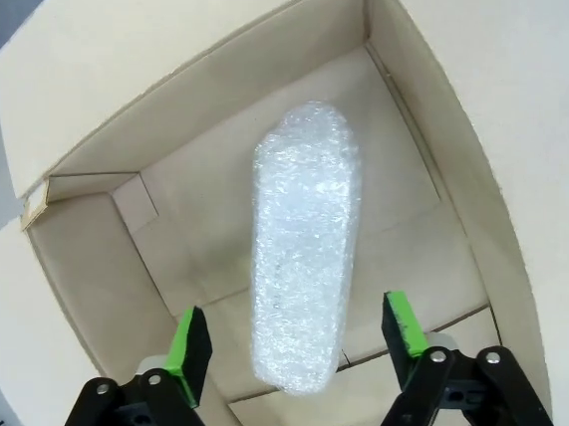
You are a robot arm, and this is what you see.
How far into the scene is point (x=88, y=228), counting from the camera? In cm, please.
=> ~25.2 centimeters
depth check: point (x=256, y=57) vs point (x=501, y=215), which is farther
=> point (x=256, y=57)
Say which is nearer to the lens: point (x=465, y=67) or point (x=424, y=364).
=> point (x=424, y=364)
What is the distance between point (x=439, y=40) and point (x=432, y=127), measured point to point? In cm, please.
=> ~6.9 centimeters
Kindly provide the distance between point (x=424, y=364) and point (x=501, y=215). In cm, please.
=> ~9.2 centimeters
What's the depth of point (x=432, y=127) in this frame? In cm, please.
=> ~19.3 centimeters
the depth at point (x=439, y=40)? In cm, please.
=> ~13.1 centimeters
